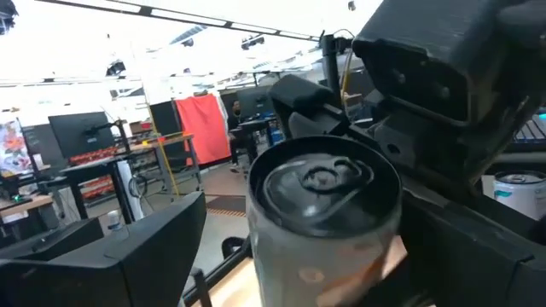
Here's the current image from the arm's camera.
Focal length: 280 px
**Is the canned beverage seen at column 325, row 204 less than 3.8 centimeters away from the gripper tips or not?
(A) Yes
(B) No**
A

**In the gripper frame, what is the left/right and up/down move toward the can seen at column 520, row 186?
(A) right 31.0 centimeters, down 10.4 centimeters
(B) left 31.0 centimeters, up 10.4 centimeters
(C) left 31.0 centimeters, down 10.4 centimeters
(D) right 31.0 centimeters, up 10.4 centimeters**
A

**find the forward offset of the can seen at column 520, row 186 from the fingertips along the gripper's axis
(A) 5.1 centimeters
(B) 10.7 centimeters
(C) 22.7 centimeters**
C

